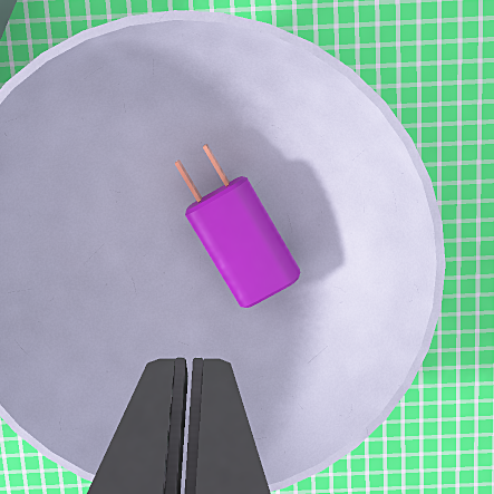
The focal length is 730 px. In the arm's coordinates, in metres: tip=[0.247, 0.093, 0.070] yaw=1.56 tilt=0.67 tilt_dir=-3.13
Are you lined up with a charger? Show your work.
Charger: at (240, 238)
Where the gripper would land, going straight down: (234, 195)
Error right in the image ≈ 0.002 m
Error up in the image ≈ -0.017 m
Image right, in the arm's axes = (cos(yaw), sin(yaw)) = (cos(1.56), sin(1.56)) = (0.011, 1.000)
Image up, in the arm's axes = (-sin(yaw), cos(yaw)) = (-1.000, 0.011)
Move = error right × image right + error up × image up = 0.002 × (0.011, 1.000) + (-0.017) × (-1.000, 0.011) = (0.017, 0.002) m
Target = tip + move = (0.247, 0.093) + (0.017, 0.002) = (0.264, 0.095) m
Distance to move = √(0.017² + 0.002²) = 0.017 m
Lined up (within 0.02 m)? 0.017 < 0.02, so yes
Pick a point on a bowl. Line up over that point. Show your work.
Bowl: at (125, 264)
Where the gripper would land, going straight down: (234, 195)
Error right in the image ≈ -0.047 m
Error up in the image ≈ -0.034 m
Image right, in the arm's axes = (cos(yaw), sin(yaw)) = (cos(1.56), sin(1.56)) = (0.011, 1.000)
Image up, in the arm's axes = (-sin(yaw), cos(yaw)) = (-1.000, 0.011)
Move = error right × image right + error up × image up = -0.047 × (0.011, 1.000) + (-0.034) × (-1.000, 0.011) = (0.033, -0.047) m
Target = tip + move = (0.247, 0.093) + (0.033, -0.047) = (0.280, 0.046) m
Distance to move = √(0.033² + (-0.047)²) = 0.057 m
Lined up before the move (within 0.02 m)? 0.057 ≥ 0.02, so no
